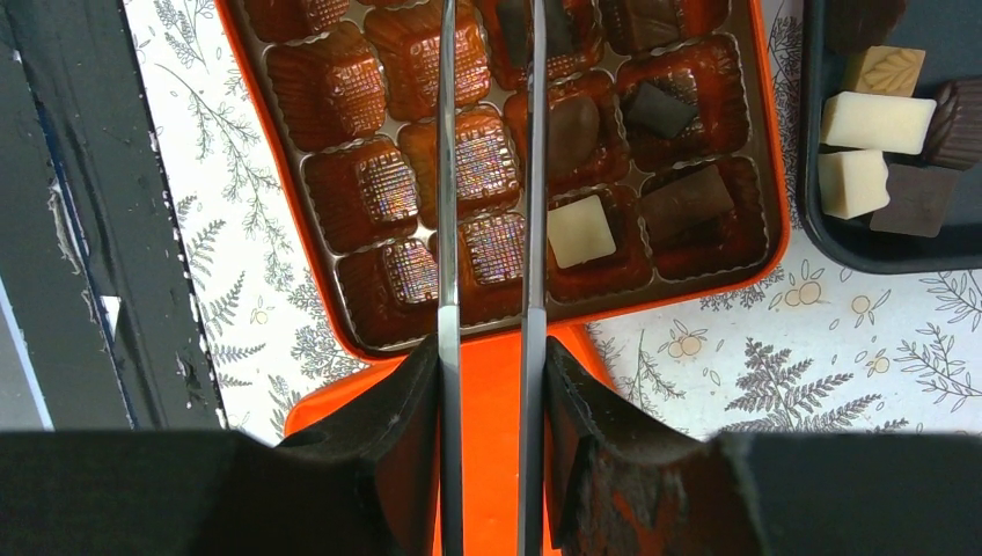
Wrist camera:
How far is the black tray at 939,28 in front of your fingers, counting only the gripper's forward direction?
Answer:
0.128 metres.
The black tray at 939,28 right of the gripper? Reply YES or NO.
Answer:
YES.
